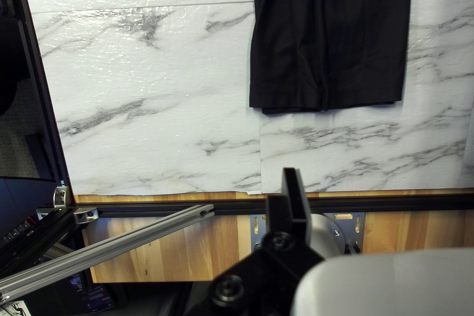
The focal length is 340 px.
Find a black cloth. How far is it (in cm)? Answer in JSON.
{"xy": [329, 43], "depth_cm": 45.6}
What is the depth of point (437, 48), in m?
0.462
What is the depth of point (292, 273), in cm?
9.4
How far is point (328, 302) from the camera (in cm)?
6.9
